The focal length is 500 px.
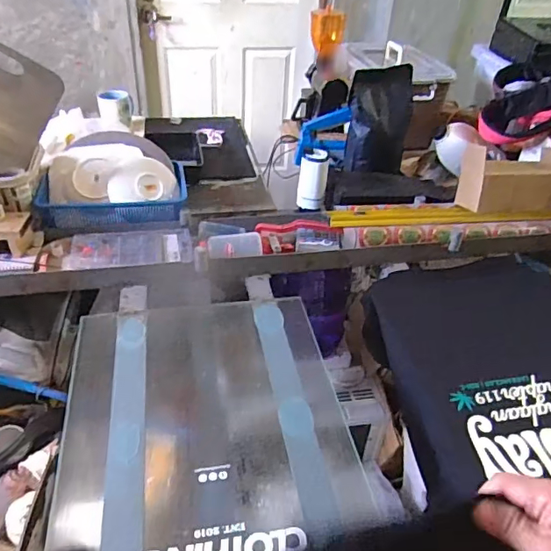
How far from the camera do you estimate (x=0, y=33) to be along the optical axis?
2.238 meters

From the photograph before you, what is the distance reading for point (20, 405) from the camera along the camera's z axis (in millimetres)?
1533

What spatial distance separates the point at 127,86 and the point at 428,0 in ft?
4.675

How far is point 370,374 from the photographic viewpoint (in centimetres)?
137.4

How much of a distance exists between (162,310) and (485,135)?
37.11 inches

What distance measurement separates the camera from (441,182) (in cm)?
138.4

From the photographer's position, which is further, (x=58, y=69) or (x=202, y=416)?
(x=58, y=69)

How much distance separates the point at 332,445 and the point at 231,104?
6.915 ft

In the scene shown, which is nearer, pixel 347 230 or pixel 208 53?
pixel 347 230

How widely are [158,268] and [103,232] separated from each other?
0.166m

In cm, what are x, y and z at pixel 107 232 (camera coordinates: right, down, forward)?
(-35.9, -9.1, 107.2)

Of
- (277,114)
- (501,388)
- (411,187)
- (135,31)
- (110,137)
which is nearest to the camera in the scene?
(501,388)

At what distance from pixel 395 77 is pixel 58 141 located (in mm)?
867

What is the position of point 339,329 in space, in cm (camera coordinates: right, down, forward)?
(18.2, 15.5, 144.0)

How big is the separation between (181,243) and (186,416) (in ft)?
1.253

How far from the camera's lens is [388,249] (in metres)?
1.100

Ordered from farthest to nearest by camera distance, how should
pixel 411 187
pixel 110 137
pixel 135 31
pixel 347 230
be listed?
pixel 135 31 → pixel 411 187 → pixel 110 137 → pixel 347 230

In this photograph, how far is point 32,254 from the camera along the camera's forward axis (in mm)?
1007

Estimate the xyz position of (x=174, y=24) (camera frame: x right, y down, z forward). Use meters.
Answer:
(-0.468, -1.160, 2.317)

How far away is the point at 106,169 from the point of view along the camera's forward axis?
1.147 m

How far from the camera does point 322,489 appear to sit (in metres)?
0.673

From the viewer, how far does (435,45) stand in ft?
7.624
